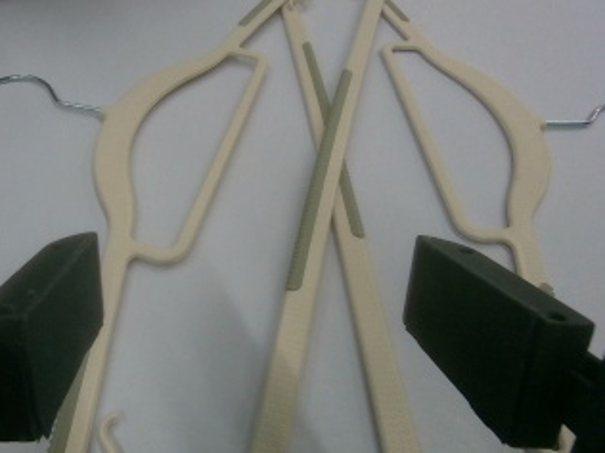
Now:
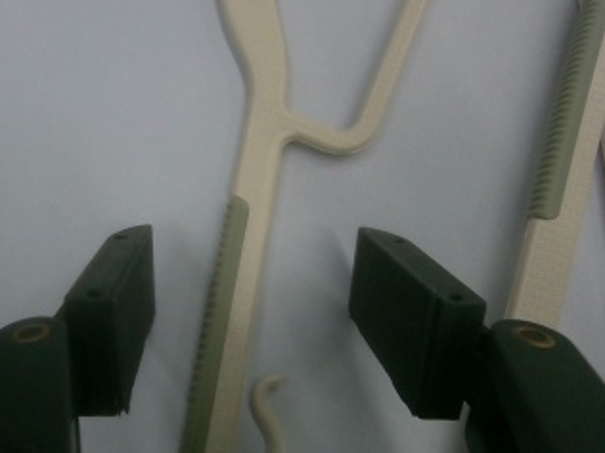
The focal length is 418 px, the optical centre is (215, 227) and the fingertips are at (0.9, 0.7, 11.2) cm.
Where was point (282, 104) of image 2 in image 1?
[129, 236]
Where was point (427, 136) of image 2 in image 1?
[224, 247]
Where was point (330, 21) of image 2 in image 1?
[163, 183]
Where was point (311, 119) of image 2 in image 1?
[147, 244]
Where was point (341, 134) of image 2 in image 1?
[167, 251]
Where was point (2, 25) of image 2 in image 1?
out of view
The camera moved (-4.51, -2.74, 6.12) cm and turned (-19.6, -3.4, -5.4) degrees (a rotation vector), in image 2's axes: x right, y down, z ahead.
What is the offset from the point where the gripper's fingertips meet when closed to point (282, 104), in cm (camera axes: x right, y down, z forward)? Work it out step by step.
Match in image 1: (129, 236)
Lens distortion: small
With the camera's turn undone = (129, 236) rotated by (19.6, 3.4, 5.4) degrees = (157, 82)
Shift in x = 157 - 282 = -125 px
Pixels from centre = 157 - 215 = -58 px
Depth = (focal length * move right - pixels from centre * move ahead) / shift = (418 * (-4.51) - (-58) * 6.12) / (-125) = (-1885.18 - (-354.96)) / (-125) = -1530.22 / (-125) = 12.2 cm
Right of the camera = (x - centre x) * depth / focal length = (282 - 215) * 12.2 / 418 = 2.0 cm
Down from the camera = (y - centre y) * depth / focal length = (104 - 227) * 12.2 / 418 = -3.6 cm
Offset = (right, down, depth) - fingertips = (2.0, -3.6, 12.2) - (0.9, 0.7, 11.2) = (1.1, -4.3, 1.0) cm
Between the fingers? no
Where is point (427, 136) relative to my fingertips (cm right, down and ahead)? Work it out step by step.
Match in image 1: (224, 247)
Lens distortion: small
With the camera's turn undone = (224, 247) rotated by (19.6, 3.4, 5.4) degrees = (255, 102)
Shift in x = 255 - 427 = -172 px
Pixels from centre = 255 - 215 = 40 px
Depth = (focal length * move right - pixels from centre * move ahead) / shift = (418 * (-4.51) - 40 * 6.12) / (-172) = (-1885.18 - 244.8) / (-172) = -2129.98 / (-172) = 12.4 cm
Right of the camera = (x - centre x) * depth / focal length = (427 - 215) * 12.4 / 418 = 6.3 cm
Down from the camera = (y - centre y) * depth / focal length = (136 - 227) * 12.4 / 418 = -2.7 cm
Offset = (right, down, depth) - fingertips = (6.3, -2.7, 12.4) - (0.9, 0.7, 11.2) = (5.4, -3.4, 1.2) cm
Between the fingers? no
